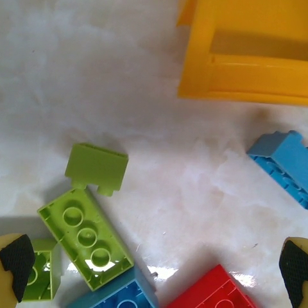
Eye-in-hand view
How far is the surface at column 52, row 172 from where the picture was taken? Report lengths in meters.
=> About 0.168 m.
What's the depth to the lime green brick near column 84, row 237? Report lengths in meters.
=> About 0.164 m.
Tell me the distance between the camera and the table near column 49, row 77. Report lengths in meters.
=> About 0.164 m.
